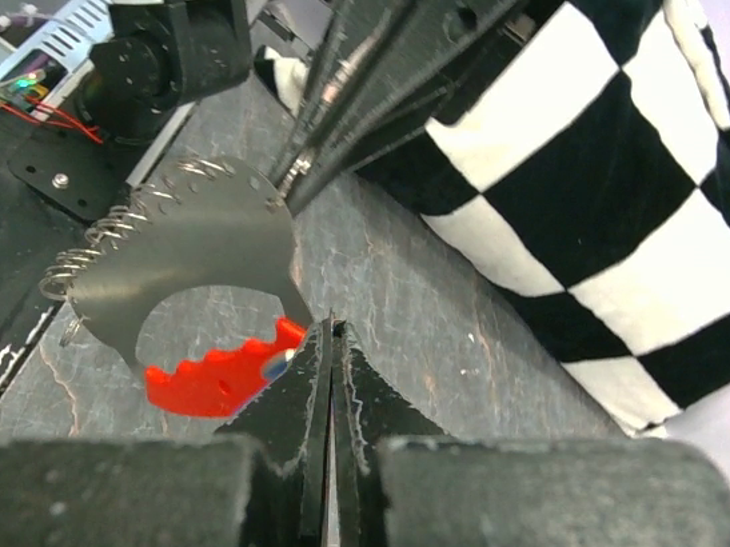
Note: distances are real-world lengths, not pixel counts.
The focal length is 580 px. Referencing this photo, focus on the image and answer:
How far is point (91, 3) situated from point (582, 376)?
676 millimetres

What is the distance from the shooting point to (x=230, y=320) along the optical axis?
464 mm

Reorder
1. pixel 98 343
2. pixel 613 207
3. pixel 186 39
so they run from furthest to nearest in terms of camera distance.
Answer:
1. pixel 613 207
2. pixel 98 343
3. pixel 186 39

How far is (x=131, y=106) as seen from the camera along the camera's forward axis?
0.402 metres

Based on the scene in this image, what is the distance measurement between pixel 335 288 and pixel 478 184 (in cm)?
16.6

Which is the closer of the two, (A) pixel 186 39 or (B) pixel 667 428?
(A) pixel 186 39

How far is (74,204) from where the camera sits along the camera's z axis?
15.82 inches

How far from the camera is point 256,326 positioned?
47.9 centimetres

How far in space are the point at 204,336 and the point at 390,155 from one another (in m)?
0.246

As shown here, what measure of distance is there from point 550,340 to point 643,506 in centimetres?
72.4

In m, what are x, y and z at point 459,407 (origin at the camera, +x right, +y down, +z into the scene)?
(0.098, 0.140, 0.609)

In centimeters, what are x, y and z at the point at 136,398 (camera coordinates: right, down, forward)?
(-15.9, 8.7, 39.5)

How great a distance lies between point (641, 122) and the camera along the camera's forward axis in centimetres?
51.5

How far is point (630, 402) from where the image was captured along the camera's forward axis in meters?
0.739

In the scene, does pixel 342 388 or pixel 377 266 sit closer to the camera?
pixel 342 388

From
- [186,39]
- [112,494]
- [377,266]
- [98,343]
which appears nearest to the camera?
[112,494]

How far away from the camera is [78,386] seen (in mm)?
373

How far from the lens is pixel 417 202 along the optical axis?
58.9 centimetres

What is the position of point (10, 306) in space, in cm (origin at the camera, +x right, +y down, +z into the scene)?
(-23.0, 2.1, 36.1)

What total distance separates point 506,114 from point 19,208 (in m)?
0.393

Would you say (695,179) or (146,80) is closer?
(146,80)

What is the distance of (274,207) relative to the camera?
0.570 ft

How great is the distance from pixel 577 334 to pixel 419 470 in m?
0.695
